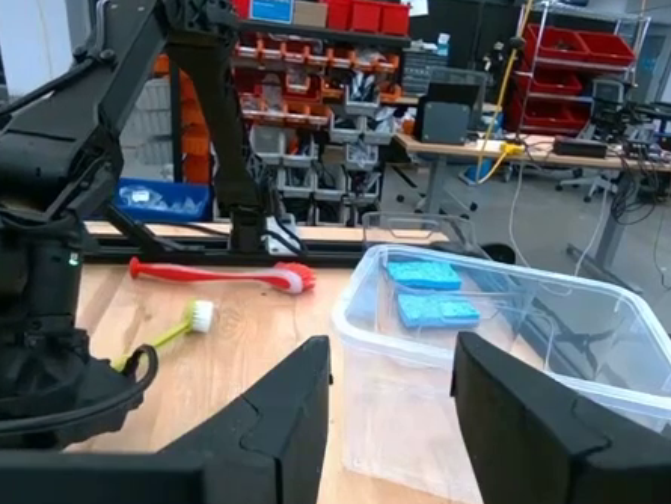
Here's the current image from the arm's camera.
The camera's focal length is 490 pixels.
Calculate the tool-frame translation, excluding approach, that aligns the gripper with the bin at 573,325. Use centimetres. The gripper should go 21.8 centimetres to the right and 16.3 centimetres down.
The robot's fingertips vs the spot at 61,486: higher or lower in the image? The robot's fingertips are higher in the image.
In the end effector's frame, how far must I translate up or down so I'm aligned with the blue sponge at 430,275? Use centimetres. You'd move 12.5 centimetres down.
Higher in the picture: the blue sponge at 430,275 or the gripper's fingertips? In the picture, the blue sponge at 430,275 appears higher than the gripper's fingertips.
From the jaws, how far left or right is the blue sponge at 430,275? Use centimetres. Looks like 8.0 centimetres to the right.
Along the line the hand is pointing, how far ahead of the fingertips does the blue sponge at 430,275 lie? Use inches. 14.5 inches.
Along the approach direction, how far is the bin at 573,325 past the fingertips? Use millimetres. Estimated 332 millimetres.
